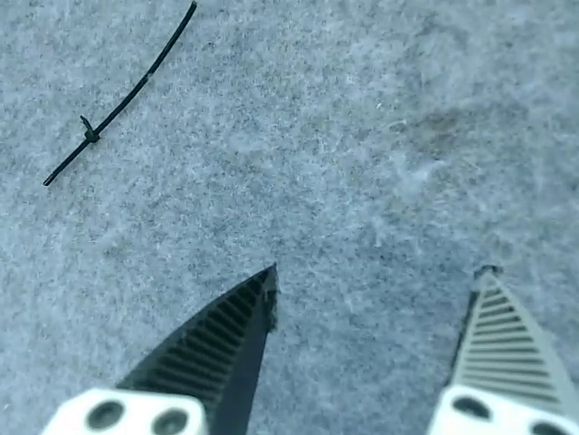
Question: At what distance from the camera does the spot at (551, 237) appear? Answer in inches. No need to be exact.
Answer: It's about 5 in away.

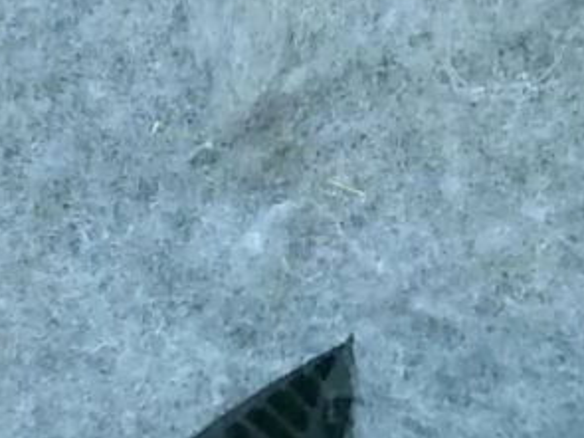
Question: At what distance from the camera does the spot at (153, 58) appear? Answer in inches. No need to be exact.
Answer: It's about 6 in away.

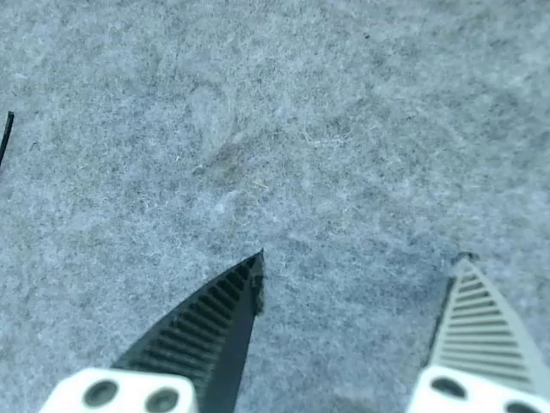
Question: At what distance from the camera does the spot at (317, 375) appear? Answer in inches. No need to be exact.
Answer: It's about 5 in away.

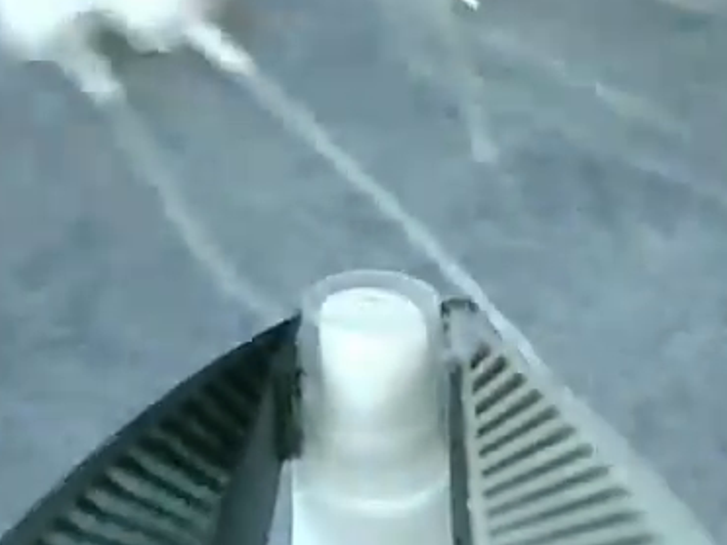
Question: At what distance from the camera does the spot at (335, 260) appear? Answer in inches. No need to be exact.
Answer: It's about 8 in away.

